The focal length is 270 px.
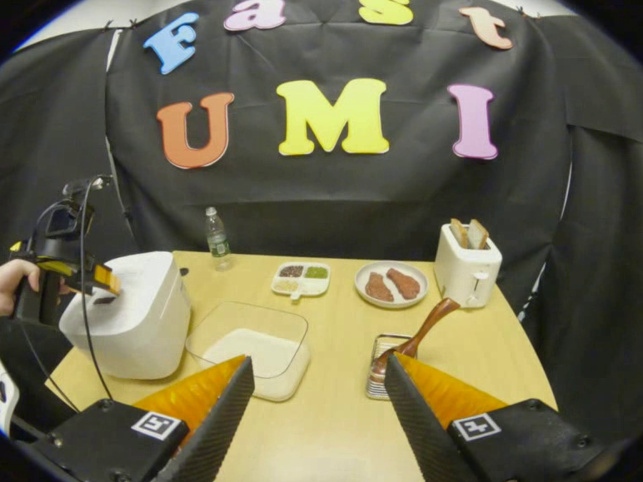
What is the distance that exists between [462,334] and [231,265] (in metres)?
0.712

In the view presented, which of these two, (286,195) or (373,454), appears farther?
(286,195)

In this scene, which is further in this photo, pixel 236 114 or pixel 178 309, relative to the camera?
pixel 236 114

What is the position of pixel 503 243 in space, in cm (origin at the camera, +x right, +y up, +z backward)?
(69.5, 0.2, -85.4)

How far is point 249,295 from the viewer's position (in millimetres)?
695

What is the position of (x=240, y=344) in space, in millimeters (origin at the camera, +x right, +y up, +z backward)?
(-175, -248, -515)

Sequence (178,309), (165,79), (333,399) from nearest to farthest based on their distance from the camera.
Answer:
(333,399), (178,309), (165,79)

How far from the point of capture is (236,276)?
786 millimetres

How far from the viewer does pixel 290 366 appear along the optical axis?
1.333 ft

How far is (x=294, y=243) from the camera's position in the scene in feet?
3.136

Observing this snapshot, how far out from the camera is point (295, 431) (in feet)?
1.052

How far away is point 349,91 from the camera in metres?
0.748

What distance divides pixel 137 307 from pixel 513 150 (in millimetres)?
1157

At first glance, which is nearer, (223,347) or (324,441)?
(324,441)

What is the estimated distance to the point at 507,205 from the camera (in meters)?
0.793

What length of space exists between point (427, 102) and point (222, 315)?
36.52 inches

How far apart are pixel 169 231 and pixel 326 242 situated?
0.600m

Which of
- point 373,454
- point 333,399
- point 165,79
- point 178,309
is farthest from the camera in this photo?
point 165,79

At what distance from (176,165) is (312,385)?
893 millimetres

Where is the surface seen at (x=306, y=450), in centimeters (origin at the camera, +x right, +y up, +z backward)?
(-2.3, -35.7, -28.4)

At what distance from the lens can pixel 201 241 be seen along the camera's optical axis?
91.8 cm

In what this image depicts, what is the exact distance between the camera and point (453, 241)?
0.613 metres

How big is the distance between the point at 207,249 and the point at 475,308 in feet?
3.040
